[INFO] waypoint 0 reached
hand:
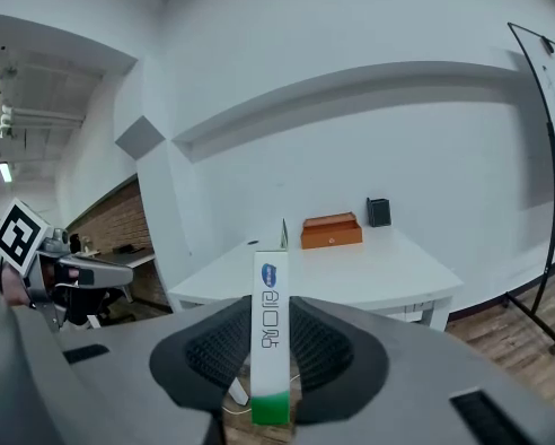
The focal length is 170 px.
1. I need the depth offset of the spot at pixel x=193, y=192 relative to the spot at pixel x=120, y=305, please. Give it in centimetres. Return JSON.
{"estimate_cm": -88.3}
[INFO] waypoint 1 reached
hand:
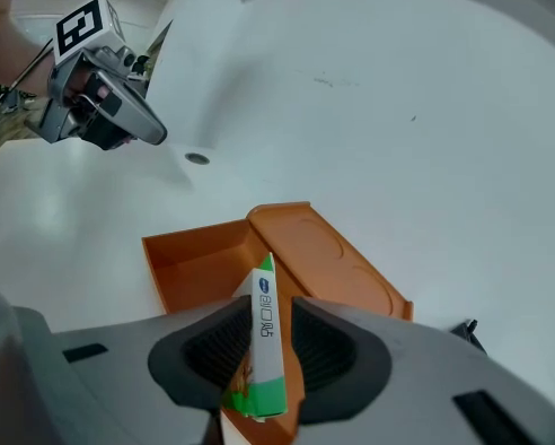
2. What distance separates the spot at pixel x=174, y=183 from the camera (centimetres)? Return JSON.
{"estimate_cm": 37.8}
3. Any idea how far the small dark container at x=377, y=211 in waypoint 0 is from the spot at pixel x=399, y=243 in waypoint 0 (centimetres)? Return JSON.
{"estimate_cm": 31.7}
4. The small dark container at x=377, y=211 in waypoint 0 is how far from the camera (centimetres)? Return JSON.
{"estimate_cm": 96.3}
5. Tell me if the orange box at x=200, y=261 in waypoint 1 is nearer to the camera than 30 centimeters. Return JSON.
{"estimate": true}
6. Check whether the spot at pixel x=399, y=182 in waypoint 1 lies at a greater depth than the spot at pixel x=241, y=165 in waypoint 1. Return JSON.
{"estimate": false}
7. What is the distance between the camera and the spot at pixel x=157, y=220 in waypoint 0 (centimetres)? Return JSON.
{"estimate_cm": 132.7}
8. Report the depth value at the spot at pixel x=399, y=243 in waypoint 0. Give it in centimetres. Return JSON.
{"estimate_cm": 69.4}
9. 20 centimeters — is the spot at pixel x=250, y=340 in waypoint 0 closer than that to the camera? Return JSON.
{"estimate": true}
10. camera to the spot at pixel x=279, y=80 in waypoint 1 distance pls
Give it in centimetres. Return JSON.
{"estimate_cm": 41.2}
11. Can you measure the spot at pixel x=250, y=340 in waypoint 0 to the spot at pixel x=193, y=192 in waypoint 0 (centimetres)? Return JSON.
{"estimate_cm": 147.6}
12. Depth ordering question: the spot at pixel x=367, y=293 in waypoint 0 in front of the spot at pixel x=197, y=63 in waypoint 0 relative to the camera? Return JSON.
{"estimate": true}
